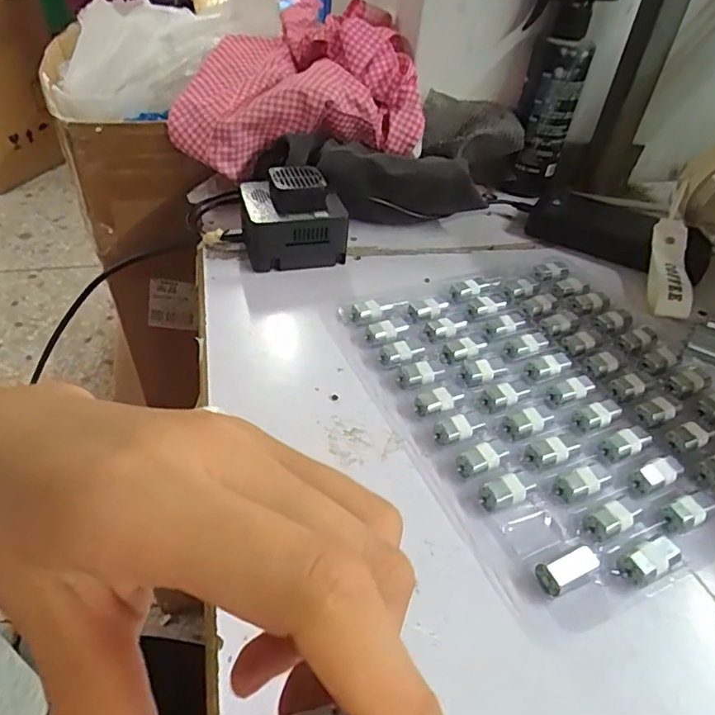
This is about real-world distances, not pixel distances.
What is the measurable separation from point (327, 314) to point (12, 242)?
1731 millimetres

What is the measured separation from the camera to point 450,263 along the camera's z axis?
1.532ft

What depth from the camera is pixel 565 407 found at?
339mm

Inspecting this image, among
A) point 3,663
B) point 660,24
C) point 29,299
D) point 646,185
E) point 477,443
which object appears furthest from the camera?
point 29,299

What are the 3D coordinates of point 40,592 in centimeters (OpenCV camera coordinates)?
(-6.2, 4.6, 10.7)

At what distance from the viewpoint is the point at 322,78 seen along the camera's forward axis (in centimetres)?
50.0

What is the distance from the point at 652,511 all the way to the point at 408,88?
1.348ft

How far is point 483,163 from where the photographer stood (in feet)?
1.898

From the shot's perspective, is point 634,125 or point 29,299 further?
point 29,299

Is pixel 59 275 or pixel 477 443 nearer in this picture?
pixel 477 443

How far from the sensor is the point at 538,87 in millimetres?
526

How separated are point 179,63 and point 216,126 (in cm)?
12.3

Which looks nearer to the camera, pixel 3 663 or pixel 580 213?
pixel 3 663

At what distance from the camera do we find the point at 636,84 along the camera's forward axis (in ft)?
1.765

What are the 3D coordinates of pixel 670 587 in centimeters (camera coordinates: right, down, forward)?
(14.9, 11.0, 26.0)

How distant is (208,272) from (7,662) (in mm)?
284

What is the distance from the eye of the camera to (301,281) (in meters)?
0.434

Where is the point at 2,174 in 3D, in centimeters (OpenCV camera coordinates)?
(-123.9, -63.7, 190.6)

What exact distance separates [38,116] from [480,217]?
6.577ft

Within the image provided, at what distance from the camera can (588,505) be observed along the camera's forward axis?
0.290 metres

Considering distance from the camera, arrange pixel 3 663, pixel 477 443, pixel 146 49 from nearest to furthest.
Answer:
pixel 3 663 < pixel 477 443 < pixel 146 49

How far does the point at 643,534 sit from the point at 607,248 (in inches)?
11.72

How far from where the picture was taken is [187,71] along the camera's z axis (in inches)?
21.11
